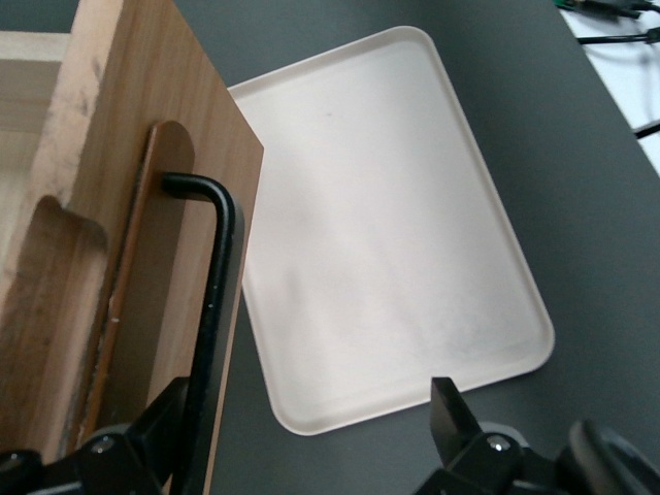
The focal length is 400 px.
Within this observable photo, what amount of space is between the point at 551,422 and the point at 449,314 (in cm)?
12.9

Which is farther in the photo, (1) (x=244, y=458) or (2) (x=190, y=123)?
(1) (x=244, y=458)

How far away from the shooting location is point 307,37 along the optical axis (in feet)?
1.539

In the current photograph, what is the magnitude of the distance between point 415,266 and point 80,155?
32.4 centimetres

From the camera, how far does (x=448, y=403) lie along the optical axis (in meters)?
0.118

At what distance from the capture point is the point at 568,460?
90 millimetres

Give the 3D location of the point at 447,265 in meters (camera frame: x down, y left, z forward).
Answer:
(0.017, -0.112, 0.395)

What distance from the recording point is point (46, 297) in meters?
0.120

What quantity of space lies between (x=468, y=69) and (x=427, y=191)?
14.8 cm

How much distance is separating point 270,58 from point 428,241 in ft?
0.940

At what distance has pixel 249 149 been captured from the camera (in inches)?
9.97

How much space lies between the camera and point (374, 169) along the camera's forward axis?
425mm

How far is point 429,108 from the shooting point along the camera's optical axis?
0.430m

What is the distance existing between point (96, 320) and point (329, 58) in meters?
0.414

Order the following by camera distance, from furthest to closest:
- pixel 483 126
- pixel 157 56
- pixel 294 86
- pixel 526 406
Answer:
pixel 294 86 > pixel 483 126 > pixel 526 406 > pixel 157 56

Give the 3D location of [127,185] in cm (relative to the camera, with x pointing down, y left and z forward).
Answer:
(-2.2, 7.4, 14.1)

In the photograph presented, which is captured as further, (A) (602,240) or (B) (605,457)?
(A) (602,240)

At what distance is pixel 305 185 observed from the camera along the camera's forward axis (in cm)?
43.2

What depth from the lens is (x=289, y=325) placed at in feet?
1.324

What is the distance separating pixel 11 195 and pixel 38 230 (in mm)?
204

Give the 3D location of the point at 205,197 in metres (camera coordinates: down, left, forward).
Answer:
(-0.019, 0.049, 0.152)

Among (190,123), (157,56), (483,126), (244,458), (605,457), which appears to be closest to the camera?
(605,457)

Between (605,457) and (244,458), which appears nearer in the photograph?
(605,457)
